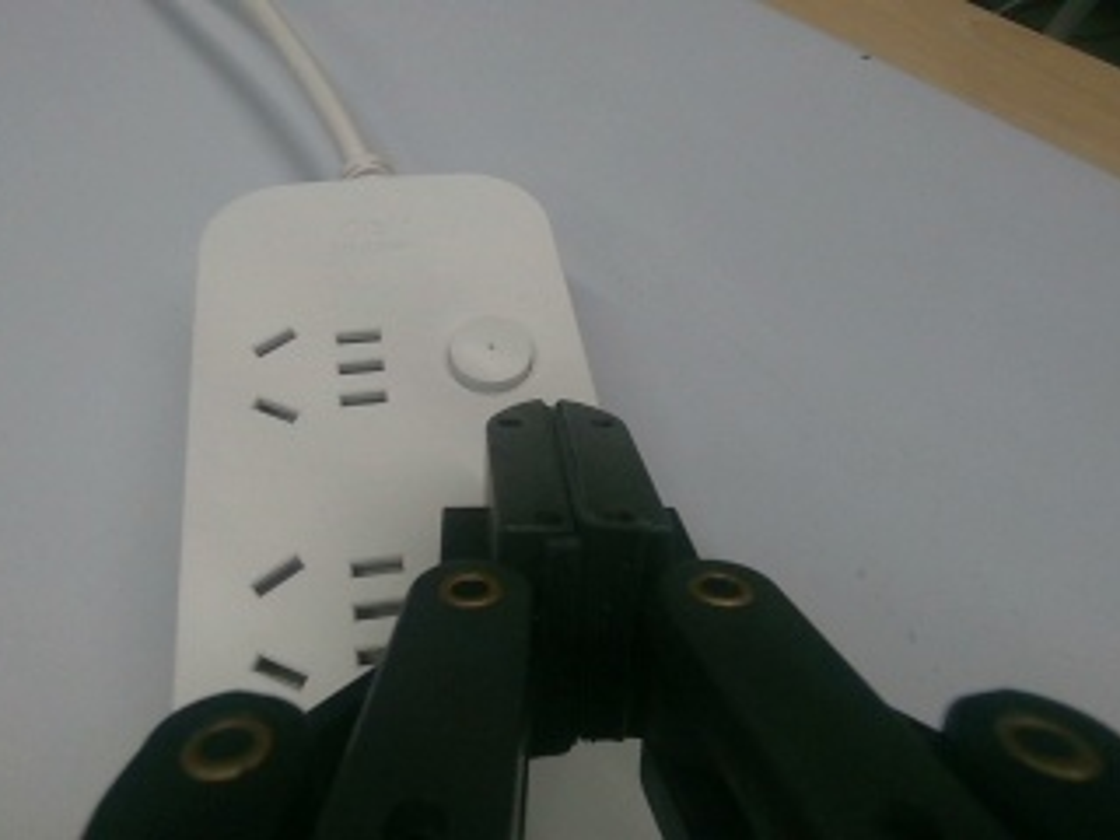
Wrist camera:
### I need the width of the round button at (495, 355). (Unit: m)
approximately 0.014 m

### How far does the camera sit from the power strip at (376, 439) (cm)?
approximately 11.9 cm

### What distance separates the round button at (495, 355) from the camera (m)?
approximately 0.127 m

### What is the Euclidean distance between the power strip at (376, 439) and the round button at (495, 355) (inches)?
approximately 1.0 in

